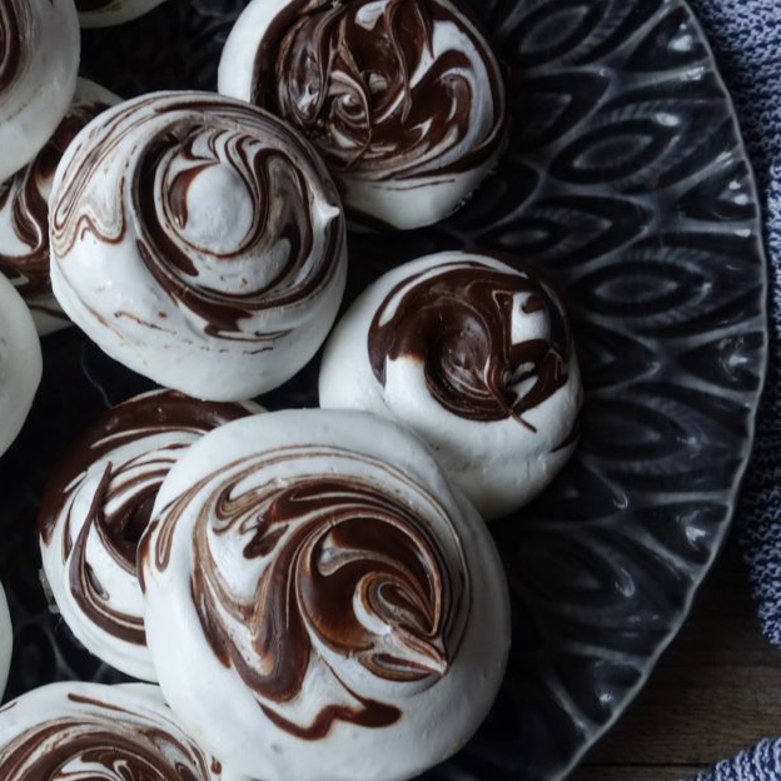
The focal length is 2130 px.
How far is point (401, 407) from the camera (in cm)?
39.6
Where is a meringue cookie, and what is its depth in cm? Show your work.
Location: (322, 600)
Opposite edges: (208, 434), (433, 761)
Span in pixels = sqrt((433 - 208)^2 + (761 - 434)^2) = 397 px
True span: about 6.9 cm
Distance from the camera = focal length * true span / span in pixels = 2130 * 6.9 / 397 = 37.0 cm
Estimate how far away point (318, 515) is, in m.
0.369
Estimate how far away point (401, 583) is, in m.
0.365
